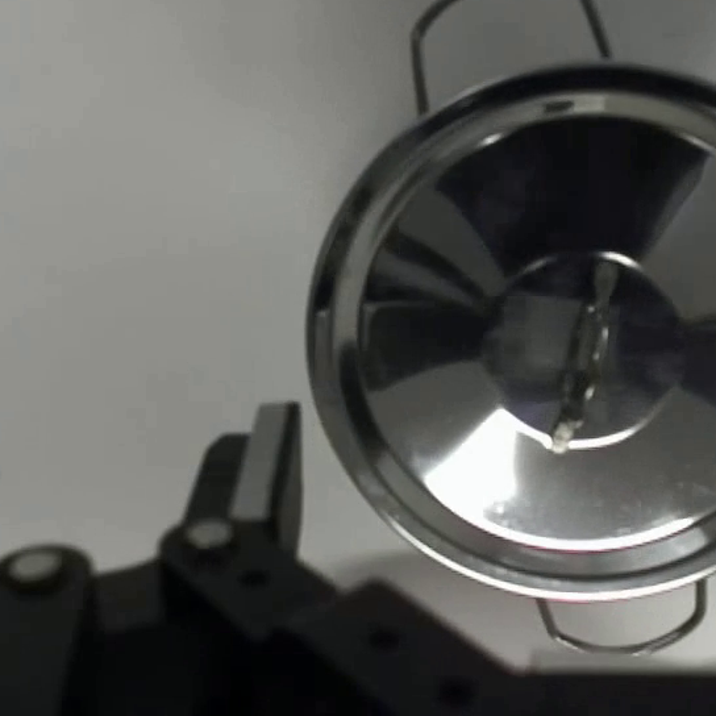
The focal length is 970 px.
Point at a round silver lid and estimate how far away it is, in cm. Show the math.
Location: (591, 312)
Opposite edges: (467, 572), (711, 85)
Apparent size = √((711 - 467)² + (572 - 85)²) = 545 px
True size ≈ 10.0 cm
Depth = focal length × true size / apparent size = 970 × 10.0 / 545 = 17.8 cm
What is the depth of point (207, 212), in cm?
24.8
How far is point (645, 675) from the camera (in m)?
0.10
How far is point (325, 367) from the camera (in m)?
0.18
